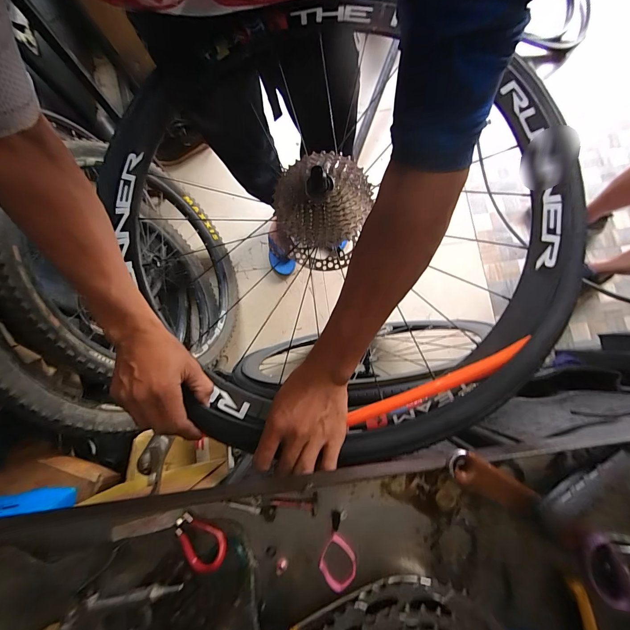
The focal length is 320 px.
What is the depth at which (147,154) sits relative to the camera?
18.91 inches

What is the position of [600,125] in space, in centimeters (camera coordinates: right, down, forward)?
(119.6, -79.3, 132.0)

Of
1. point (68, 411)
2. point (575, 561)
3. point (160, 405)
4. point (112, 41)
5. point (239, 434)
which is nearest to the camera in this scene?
point (575, 561)

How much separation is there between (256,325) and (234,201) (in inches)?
19.19

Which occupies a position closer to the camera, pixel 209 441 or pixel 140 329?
pixel 140 329

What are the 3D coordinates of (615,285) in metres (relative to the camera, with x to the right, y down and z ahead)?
(1.101, -0.109, 1.171)

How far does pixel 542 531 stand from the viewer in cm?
28.7

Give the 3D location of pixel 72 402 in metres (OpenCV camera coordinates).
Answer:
(-0.514, 0.184, 0.685)

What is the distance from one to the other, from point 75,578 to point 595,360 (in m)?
1.271

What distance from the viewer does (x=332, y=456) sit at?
13.70 inches

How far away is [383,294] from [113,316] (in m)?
0.310

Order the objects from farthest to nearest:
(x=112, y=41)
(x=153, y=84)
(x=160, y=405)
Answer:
(x=112, y=41) > (x=153, y=84) > (x=160, y=405)

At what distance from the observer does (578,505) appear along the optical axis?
0.258m

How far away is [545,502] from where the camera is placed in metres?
0.276

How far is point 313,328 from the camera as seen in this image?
47.50 inches

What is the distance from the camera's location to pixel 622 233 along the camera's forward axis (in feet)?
3.962

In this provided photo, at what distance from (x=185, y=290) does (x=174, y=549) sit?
3.152 feet

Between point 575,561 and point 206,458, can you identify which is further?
point 206,458

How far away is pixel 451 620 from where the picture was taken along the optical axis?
0.261 meters

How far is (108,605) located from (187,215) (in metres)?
1.031

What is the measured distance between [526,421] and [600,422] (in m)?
0.080

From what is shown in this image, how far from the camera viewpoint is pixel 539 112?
412mm
